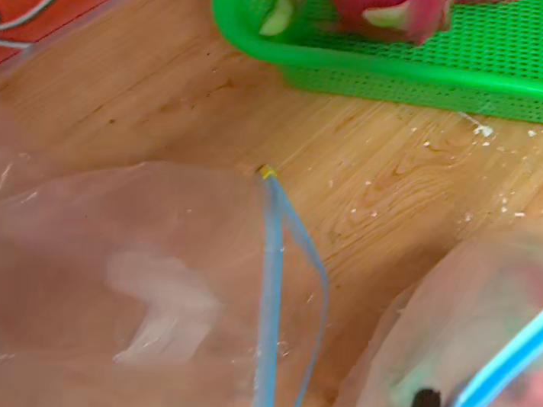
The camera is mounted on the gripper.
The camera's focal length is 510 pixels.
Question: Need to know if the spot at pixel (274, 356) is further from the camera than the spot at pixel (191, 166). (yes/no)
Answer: No

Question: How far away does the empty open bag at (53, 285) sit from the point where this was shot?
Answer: 0.475 meters

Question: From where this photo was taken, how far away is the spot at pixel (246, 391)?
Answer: 0.414 meters

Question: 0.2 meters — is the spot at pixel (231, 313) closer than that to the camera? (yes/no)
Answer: No

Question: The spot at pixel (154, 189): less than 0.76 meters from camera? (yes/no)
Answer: Yes

